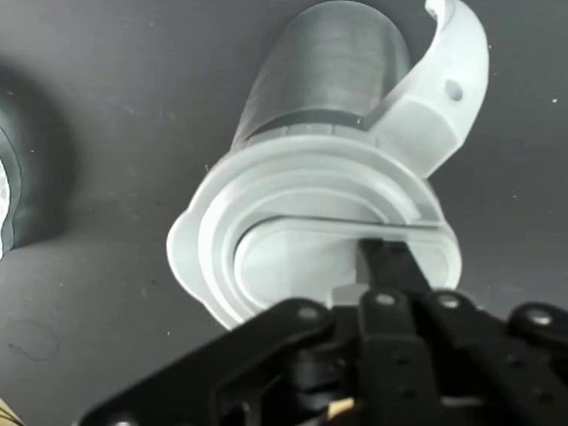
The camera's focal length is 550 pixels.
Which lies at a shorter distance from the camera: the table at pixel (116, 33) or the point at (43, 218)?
the table at pixel (116, 33)
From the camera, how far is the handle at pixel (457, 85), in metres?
roughly 0.174 m
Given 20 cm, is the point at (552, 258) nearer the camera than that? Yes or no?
no
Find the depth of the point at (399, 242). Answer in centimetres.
roughly 16.4 cm
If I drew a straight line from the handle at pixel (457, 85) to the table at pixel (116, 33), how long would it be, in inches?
roughly 11.3 in
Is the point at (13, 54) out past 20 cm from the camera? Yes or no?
yes
